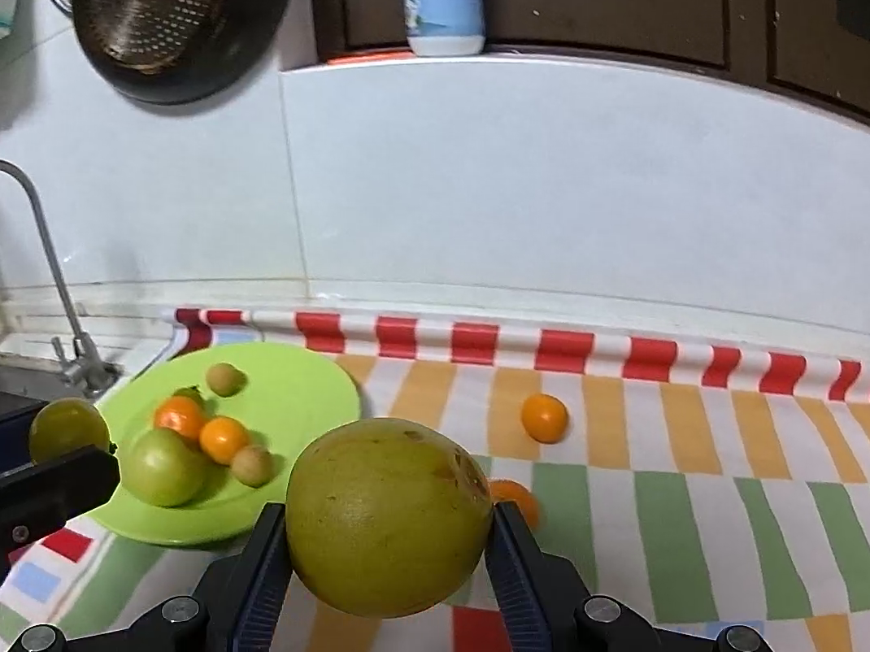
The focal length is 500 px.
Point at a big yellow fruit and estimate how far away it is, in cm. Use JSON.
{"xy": [389, 507], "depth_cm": 9.9}
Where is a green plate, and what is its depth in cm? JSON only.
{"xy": [298, 393], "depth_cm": 38.6}
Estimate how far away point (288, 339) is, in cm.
45.7
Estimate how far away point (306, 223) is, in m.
0.412
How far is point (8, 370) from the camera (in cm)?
51.6
